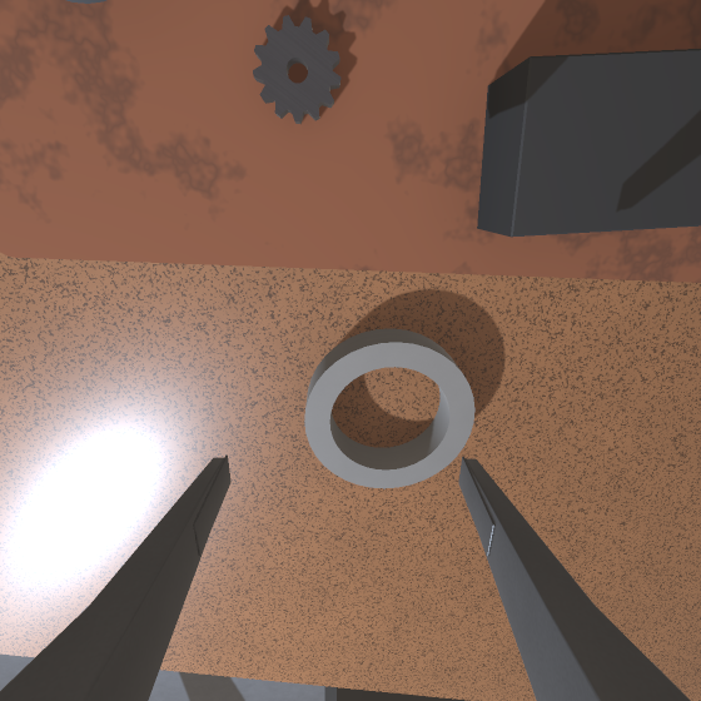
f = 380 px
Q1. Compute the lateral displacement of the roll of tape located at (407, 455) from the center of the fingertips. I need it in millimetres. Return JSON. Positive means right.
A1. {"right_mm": 42}

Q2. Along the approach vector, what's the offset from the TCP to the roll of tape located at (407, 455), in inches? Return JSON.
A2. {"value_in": 4.4}

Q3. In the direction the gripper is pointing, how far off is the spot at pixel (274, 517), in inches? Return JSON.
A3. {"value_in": 4.8}

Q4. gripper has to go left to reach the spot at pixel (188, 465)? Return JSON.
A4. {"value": true}

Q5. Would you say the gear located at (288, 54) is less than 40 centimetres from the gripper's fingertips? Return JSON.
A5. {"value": true}

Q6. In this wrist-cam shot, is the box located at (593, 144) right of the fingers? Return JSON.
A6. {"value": true}

